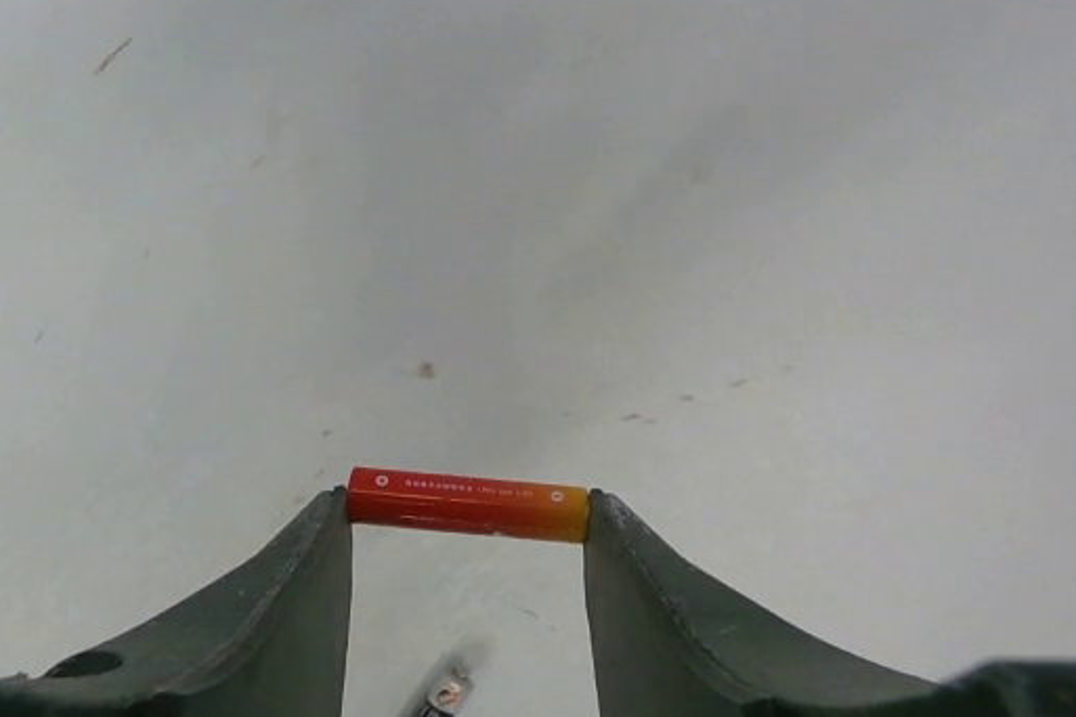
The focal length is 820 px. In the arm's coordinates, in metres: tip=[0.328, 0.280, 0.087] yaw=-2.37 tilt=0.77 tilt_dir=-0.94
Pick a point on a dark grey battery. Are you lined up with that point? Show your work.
Dark grey battery: pixel (447, 694)
Going straight down, the gripper lands at: (470, 504)
Error right in the picture ≈ 0.000 m
Error up in the picture ≈ -0.067 m
Picture right, in the arm's axes = (cos(yaw), sin(yaw)) = (cos(-2.37), sin(-2.37)) = (-0.717, -0.697)
Picture up, in the arm's axes = (-sin(yaw), cos(yaw)) = (0.697, -0.717)
Move = error right × picture right + error up × picture up = 0.000 × (-0.717, -0.697) + (-0.067) × (0.697, -0.717) = (-0.047, 0.048) m
Target = tip + move = (0.328, 0.280) + (-0.047, 0.048) = (0.281, 0.328) m
Distance to move = √((-0.047)² + 0.048²) = 0.067 m
Lined up (within 0.02 m)? 0.067 ≥ 0.02, so no
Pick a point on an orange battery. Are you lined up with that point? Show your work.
Orange battery: pixel (441, 502)
Going straight down, the gripper lands at: (470, 504)
Error right in the picture ≈ -0.006 m
Error up in the picture ≈ 0.002 m
Picture right, in the arm's axes = (cos(yaw), sin(yaw)) = (cos(-2.37), sin(-2.37)) = (-0.717, -0.697)
Picture up, in the arm's axes = (-sin(yaw), cos(yaw)) = (0.697, -0.717)
Move = error right × picture right + error up × picture up = -0.006 × (-0.717, -0.697) + 0.002 × (0.697, -0.717) = (0.006, 0.003) m
Target = tip + move = (0.328, 0.280) + (0.006, 0.003) = (0.334, 0.283) m
Distance to move = √(0.006² + 0.003²) = 0.007 m
Lined up (within 0.02 m)? 0.007 < 0.02, so yes
